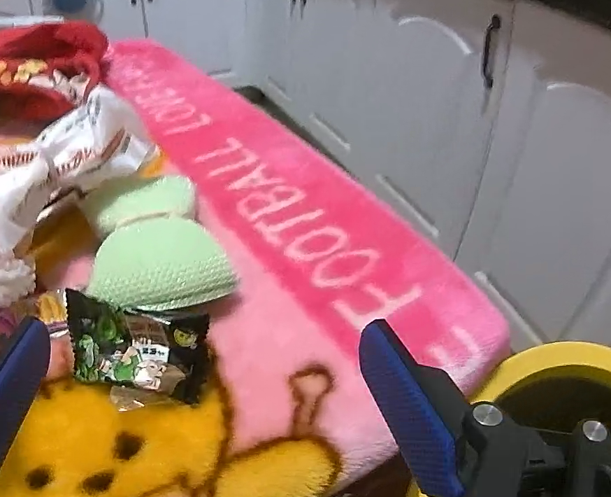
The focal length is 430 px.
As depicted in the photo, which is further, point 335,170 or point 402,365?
point 335,170

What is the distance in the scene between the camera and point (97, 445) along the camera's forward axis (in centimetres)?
17.0

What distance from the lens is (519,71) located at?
0.594 metres

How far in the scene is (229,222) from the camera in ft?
0.994

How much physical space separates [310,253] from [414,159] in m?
0.723

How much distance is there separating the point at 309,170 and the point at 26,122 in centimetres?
34.6

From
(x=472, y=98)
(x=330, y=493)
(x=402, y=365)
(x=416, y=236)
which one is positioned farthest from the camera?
(x=472, y=98)

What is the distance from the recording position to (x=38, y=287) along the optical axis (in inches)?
9.10

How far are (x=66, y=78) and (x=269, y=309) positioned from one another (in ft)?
1.133

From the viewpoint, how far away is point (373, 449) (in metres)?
0.193

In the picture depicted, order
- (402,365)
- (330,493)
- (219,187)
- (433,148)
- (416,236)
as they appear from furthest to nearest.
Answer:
(433,148), (219,187), (416,236), (330,493), (402,365)

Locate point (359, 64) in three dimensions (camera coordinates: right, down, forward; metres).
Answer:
(0.153, -0.454, 1.010)

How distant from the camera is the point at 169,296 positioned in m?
0.215

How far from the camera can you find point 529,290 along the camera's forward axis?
2.329 feet

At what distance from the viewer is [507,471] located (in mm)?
67

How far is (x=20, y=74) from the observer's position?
0.350m

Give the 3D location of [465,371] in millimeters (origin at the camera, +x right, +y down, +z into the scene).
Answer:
(94, 70, 227)

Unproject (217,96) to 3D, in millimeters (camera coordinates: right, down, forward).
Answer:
(-100, -180, 479)

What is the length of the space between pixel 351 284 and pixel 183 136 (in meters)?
0.237

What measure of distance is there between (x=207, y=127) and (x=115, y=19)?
49.22 inches

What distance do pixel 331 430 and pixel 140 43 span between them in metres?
0.728

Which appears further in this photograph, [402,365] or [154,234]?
[154,234]

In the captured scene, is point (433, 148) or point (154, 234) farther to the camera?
point (433, 148)
